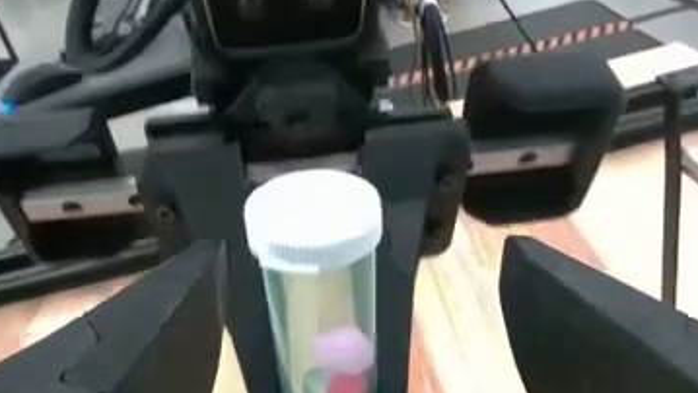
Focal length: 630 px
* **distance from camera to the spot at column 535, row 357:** 96 mm
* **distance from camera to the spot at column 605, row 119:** 185 mm
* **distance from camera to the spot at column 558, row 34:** 2946 mm
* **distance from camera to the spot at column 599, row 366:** 79 mm
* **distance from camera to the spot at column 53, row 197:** 181 mm
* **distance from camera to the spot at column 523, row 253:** 100 mm
